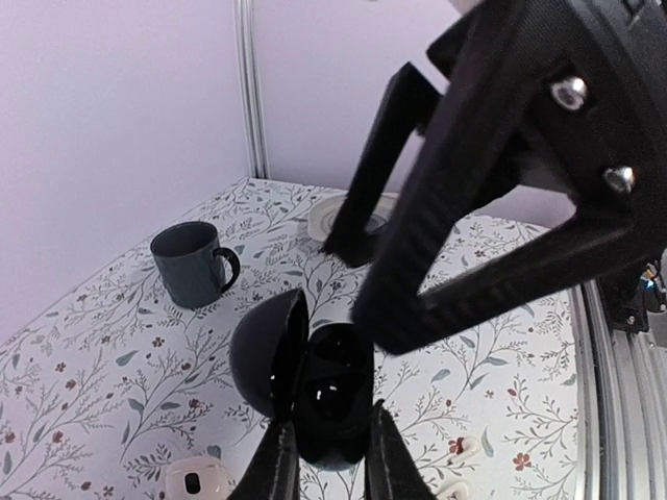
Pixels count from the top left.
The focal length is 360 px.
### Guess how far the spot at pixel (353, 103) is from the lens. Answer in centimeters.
About 69.1 cm

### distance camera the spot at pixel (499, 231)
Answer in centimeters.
About 58.0 cm

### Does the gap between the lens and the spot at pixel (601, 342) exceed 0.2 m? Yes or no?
Yes

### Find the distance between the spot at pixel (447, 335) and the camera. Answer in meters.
About 0.063 m

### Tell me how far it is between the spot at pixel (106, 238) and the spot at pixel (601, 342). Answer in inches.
About 29.8 in

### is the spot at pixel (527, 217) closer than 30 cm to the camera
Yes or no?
No

